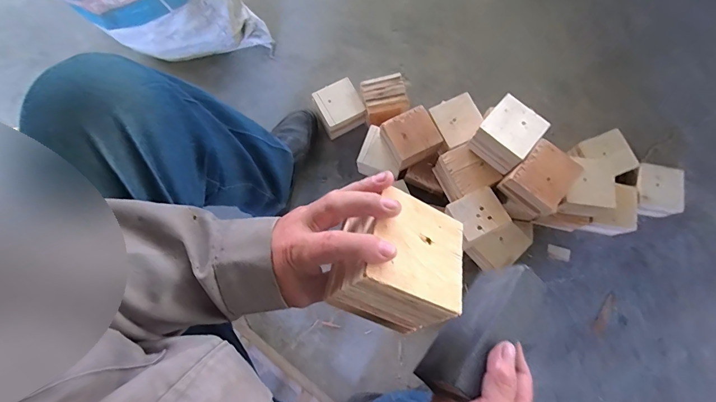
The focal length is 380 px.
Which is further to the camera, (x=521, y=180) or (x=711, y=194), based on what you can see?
(x=711, y=194)

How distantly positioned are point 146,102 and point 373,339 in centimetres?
60.1

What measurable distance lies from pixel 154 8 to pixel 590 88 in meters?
1.01

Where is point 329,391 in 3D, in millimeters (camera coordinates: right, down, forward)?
(-58, 387, 775)

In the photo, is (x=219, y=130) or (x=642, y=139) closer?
(x=219, y=130)

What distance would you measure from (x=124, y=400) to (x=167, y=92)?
33.1cm

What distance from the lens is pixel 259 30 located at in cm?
96.9

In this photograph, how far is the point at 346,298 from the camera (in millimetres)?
323

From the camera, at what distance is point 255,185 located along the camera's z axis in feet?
2.18

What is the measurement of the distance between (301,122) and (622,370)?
842 mm

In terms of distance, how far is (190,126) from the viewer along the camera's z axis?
45.8cm

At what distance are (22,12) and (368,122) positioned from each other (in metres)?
0.99

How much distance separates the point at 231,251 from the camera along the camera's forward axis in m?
0.32

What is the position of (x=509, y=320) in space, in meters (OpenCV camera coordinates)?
(0.144, 0.114, 0.362)

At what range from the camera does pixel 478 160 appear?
0.71 meters

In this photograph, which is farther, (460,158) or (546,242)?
(546,242)

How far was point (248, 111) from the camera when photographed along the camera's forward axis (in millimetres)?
941

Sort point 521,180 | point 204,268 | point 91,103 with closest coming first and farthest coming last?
point 204,268
point 91,103
point 521,180

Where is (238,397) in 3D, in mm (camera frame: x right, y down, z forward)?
(-84, 137, 266)

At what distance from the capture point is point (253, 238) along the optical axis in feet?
1.07

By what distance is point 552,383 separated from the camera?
775mm

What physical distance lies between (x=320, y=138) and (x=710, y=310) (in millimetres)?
908

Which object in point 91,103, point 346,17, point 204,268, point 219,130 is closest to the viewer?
point 204,268
